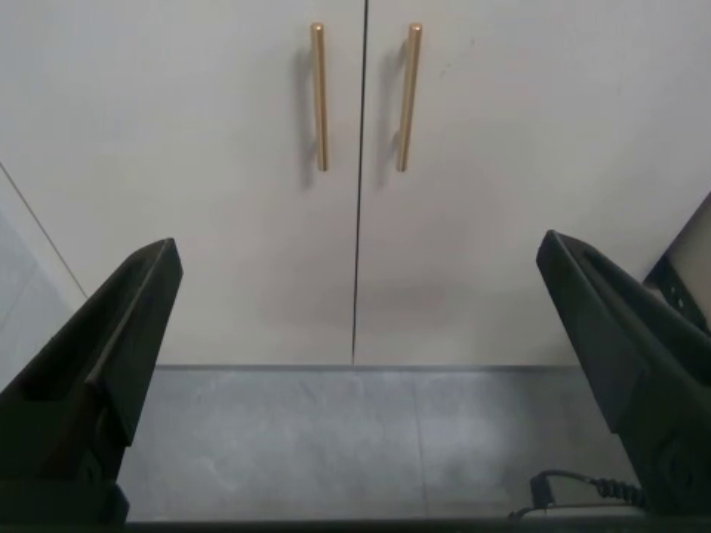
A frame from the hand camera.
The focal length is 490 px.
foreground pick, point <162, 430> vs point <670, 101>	Point <670, 101>.
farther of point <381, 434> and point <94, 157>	Point <381, 434>.
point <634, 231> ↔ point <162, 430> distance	79cm.
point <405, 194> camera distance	55cm.
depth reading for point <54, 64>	40cm.
